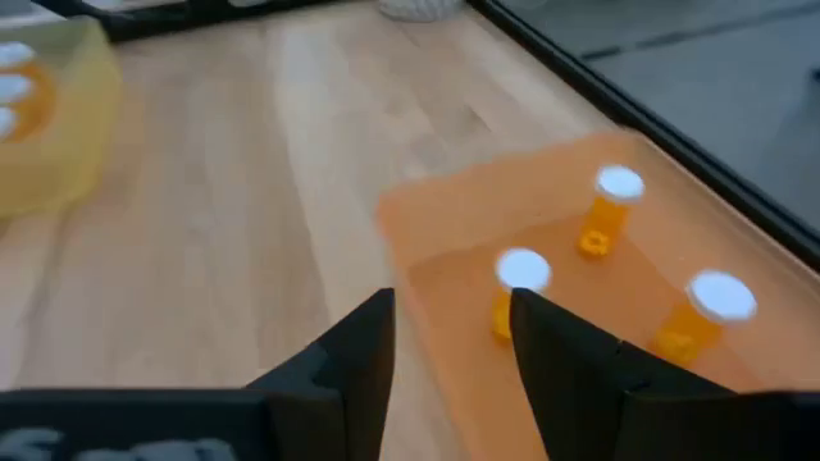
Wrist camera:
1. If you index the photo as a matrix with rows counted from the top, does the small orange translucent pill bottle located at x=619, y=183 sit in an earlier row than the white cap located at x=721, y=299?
Yes
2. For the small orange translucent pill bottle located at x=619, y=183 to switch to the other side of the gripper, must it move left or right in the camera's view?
Left
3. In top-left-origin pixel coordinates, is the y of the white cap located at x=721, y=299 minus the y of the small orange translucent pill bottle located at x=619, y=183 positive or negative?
Positive
